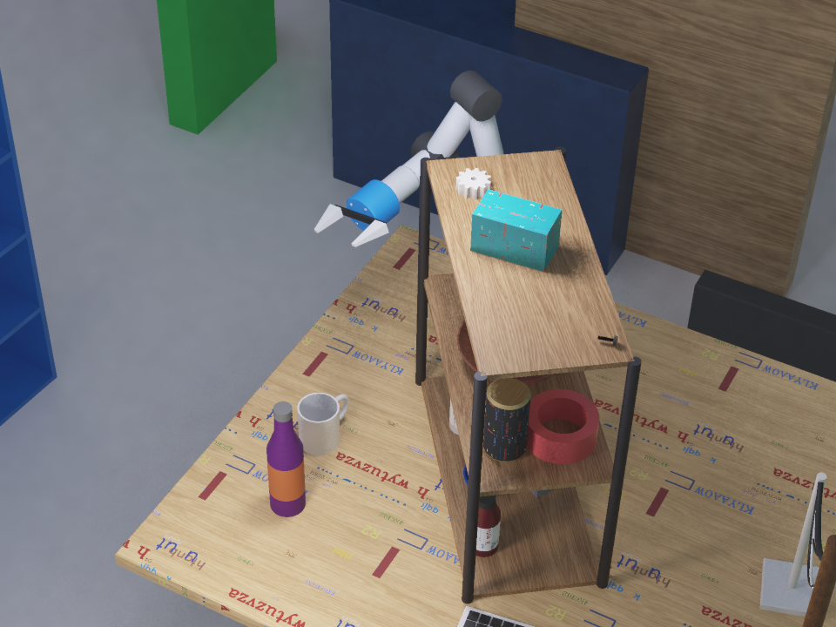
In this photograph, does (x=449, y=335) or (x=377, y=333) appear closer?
(x=449, y=335)

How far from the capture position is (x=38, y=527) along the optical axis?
152.06 inches

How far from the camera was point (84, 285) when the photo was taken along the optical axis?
14.683 ft

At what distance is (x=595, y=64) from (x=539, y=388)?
174.0cm

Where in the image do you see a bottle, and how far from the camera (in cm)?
[286,465], 270.1 cm

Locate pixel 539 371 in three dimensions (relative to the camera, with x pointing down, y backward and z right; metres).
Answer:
(0.081, -2.339, 0.170)

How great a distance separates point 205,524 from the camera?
277.4cm

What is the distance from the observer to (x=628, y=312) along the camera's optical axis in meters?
3.17

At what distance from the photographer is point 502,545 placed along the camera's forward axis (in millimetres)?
2740

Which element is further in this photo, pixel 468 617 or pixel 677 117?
pixel 677 117

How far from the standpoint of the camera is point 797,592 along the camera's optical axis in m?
2.67

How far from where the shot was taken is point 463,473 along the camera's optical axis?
9.225ft

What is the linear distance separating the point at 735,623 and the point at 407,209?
2.29 meters

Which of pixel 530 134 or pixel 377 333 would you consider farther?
pixel 530 134

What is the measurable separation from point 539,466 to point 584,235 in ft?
1.18

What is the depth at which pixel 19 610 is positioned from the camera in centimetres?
368.8

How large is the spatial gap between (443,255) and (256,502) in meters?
0.72

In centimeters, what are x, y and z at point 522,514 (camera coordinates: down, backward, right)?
(33.5, -278.9, 17.5)
